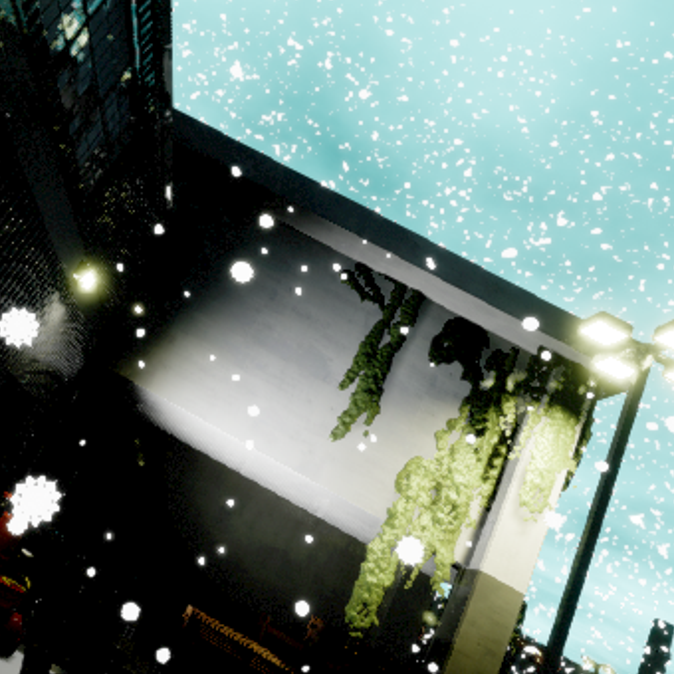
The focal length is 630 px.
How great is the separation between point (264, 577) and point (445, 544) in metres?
5.19

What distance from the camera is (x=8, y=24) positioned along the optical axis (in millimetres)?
4698

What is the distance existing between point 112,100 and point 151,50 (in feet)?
2.56

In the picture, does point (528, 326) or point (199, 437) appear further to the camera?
point (199, 437)

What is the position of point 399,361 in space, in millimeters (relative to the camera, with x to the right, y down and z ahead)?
(1285, 547, 14387)

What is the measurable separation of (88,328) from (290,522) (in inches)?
329

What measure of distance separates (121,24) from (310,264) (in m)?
8.21

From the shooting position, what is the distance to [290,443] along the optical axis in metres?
13.2

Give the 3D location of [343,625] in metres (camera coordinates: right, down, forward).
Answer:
(0.08, 7.23, 16.18)

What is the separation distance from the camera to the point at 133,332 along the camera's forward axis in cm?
1309

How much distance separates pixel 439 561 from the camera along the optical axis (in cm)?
1318

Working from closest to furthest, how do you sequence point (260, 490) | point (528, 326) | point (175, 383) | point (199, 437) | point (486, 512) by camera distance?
point (528, 326), point (175, 383), point (486, 512), point (199, 437), point (260, 490)

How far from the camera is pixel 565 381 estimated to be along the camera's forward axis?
47.7ft

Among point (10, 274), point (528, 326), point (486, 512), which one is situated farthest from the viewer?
point (486, 512)

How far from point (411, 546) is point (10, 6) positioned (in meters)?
4.89

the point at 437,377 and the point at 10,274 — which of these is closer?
the point at 10,274

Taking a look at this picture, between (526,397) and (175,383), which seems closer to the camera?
(175,383)

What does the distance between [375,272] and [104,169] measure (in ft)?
25.6

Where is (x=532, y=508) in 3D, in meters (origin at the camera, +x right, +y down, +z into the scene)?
(3.76, 3.40, 13.41)

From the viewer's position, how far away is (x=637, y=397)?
12.6 m

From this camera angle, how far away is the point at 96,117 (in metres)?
7.29

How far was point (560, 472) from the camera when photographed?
13.8 m

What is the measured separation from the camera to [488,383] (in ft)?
48.4
